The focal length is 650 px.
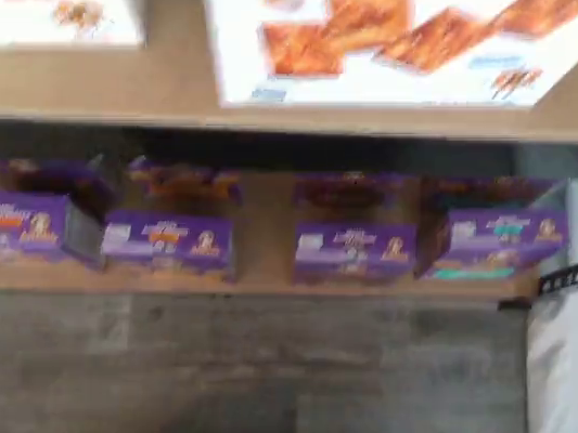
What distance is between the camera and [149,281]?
929 mm

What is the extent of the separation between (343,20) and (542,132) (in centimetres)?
12.4

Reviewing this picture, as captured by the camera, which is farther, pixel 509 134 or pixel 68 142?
pixel 68 142

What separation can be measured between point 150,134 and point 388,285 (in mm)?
673

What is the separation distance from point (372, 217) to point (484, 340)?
0.26m

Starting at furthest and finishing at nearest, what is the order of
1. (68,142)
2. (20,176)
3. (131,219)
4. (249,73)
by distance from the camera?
(20,176), (131,219), (68,142), (249,73)

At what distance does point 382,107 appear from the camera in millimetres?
293

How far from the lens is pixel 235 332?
985 millimetres

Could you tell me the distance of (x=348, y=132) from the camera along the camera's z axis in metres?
0.30

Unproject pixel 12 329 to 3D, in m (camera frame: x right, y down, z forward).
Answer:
(-0.404, 0.166, 0.982)

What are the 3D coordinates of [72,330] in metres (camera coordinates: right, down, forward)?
(-0.319, 0.169, 0.983)

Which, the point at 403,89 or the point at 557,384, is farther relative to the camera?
the point at 557,384

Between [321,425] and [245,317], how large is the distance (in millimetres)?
194

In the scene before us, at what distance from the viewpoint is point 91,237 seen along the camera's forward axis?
84.6 centimetres

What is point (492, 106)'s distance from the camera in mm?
294

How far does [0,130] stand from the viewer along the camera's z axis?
0.31 m

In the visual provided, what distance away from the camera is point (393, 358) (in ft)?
3.21

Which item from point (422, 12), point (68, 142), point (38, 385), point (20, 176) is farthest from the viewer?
point (38, 385)

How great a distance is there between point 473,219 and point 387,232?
0.10 metres

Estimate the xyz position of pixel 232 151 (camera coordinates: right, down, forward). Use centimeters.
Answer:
(-2.8, -3.3, 32.6)

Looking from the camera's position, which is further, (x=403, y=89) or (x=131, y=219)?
(x=131, y=219)

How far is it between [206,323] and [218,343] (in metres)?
0.04

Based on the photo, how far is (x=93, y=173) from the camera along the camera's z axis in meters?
0.82
